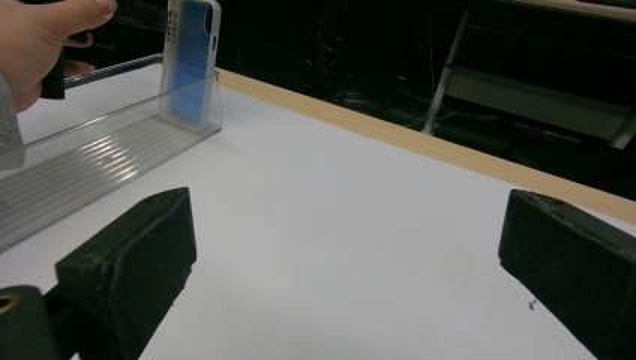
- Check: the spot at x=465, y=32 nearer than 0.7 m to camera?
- no
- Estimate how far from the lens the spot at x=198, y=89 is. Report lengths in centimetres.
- approx. 36.7 cm
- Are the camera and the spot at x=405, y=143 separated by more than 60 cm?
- no
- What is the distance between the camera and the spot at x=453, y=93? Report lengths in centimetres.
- approx. 158.7 cm
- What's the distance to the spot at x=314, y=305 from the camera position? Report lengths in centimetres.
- approx. 23.1 cm
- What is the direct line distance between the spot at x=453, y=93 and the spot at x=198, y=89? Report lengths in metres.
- approx. 1.496 m
